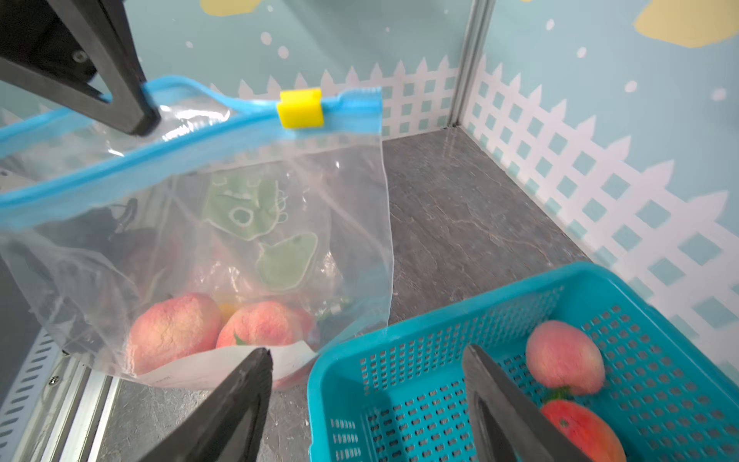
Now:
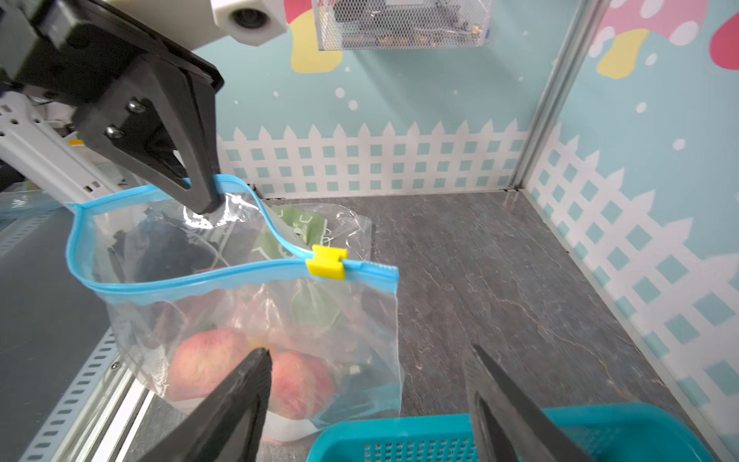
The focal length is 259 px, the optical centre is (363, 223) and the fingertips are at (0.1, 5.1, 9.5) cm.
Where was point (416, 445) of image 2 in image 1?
[407, 347]
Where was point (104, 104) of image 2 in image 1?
out of view
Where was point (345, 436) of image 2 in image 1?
[341, 355]
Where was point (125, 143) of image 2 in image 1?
[3, 46]
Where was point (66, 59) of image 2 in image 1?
out of view
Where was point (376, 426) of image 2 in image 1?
[367, 339]
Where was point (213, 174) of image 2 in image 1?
[140, 83]
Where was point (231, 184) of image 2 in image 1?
[168, 91]
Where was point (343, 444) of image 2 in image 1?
[341, 362]
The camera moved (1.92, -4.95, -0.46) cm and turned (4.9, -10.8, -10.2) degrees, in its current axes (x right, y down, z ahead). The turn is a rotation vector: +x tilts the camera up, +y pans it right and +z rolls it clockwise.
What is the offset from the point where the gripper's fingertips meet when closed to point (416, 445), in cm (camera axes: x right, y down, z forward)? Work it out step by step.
In image 1: (407, 347)
Lens distortion: small, but non-square pixels can throw off triangulation
Depth ≈ 25.4 cm
Right of the camera ≈ 5.2 cm
Down from the camera ≈ 20.4 cm
From the fingertips = (right, down, depth) - fingertips = (5.2, 20.4, 25.4) - (0.1, 5.1, 9.5) = (5.1, 15.3, 15.9) cm
Is that point where the fingertips would close? no
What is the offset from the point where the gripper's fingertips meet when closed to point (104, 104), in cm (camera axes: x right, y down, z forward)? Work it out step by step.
In image 1: out of view, so can't triangulate
Depth ≈ 14.8 cm
Right of the camera ≈ -14.9 cm
Down from the camera ≈ -6.3 cm
From the fingertips = (right, down, depth) - fingertips = (-14.9, -6.3, 14.8) - (0.1, 5.1, 9.5) = (-15.0, -11.4, 5.3) cm
Is that point where the fingertips would close? no
